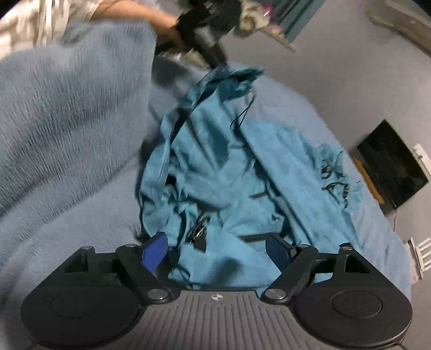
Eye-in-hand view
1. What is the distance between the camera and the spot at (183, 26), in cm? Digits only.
29.8
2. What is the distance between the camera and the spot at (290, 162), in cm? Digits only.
60.3
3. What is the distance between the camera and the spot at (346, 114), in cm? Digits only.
193.2
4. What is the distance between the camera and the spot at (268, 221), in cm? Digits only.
42.0
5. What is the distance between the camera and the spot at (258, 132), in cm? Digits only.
59.4
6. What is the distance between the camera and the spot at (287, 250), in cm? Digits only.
9.6
